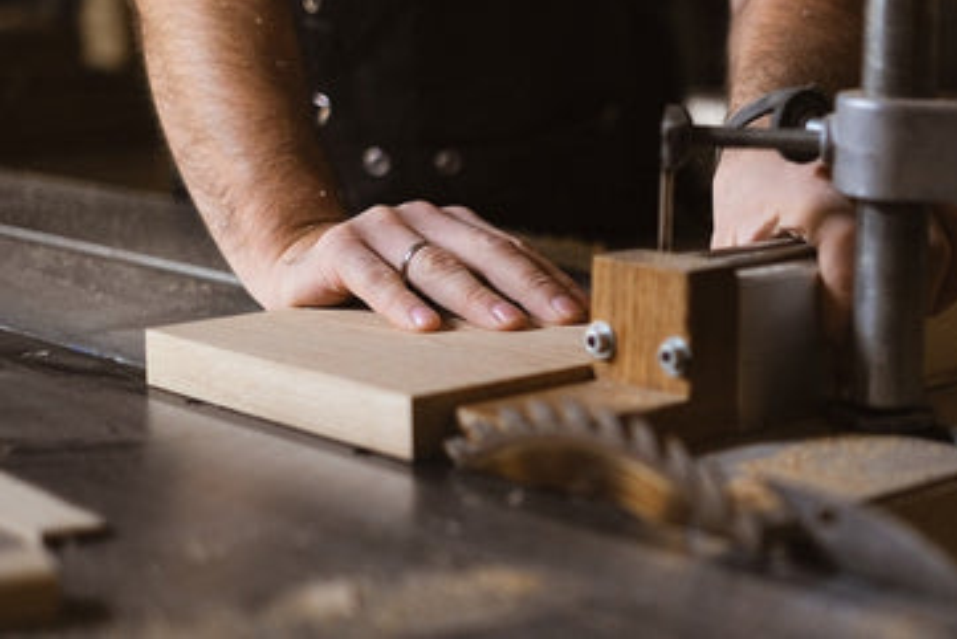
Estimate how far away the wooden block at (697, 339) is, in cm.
143.7
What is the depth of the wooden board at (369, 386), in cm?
149.1
